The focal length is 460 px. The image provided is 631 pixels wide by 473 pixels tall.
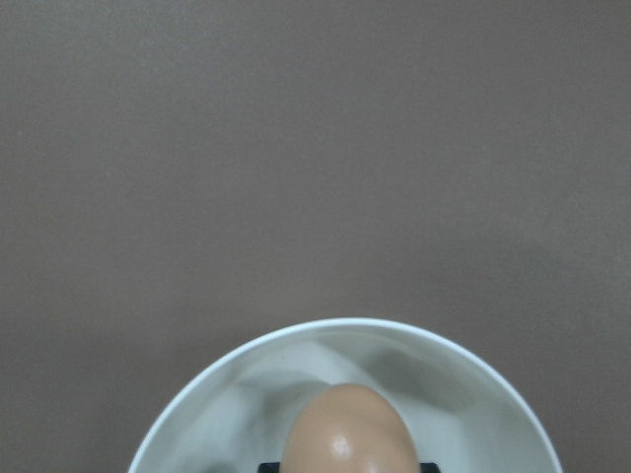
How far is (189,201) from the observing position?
164 millimetres

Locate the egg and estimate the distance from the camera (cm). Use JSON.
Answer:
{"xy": [344, 430], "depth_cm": 12.7}

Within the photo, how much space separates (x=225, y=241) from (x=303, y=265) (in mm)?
29

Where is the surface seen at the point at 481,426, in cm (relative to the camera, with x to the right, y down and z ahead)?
(5.0, 5.7, 13.9)

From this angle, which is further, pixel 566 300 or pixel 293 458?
pixel 566 300

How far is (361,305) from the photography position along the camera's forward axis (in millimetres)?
166

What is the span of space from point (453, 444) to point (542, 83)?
135 mm

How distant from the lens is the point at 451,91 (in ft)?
0.563

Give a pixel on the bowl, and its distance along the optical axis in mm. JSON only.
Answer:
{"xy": [197, 394], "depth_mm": 126}

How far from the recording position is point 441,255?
16.9 centimetres

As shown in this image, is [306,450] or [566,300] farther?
[566,300]

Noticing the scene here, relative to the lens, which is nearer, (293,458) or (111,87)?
(293,458)

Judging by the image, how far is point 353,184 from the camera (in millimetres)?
168

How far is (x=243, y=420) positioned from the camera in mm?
155

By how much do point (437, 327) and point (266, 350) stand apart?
6.5cm

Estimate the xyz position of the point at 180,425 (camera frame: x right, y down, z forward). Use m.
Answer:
(-0.038, 0.052, 0.129)

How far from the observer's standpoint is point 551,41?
0.175 metres

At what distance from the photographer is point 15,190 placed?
0.161 m

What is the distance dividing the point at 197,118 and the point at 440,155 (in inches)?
3.54
